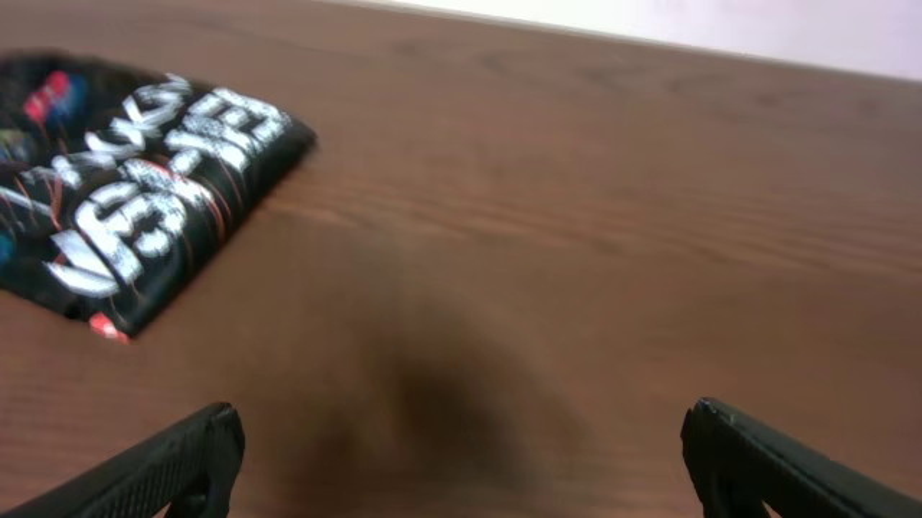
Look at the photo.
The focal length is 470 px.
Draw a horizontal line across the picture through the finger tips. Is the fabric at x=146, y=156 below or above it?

above

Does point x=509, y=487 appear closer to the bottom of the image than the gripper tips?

yes

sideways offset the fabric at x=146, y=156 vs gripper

7.4 in left

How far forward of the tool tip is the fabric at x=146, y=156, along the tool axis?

approximately 8.0 in

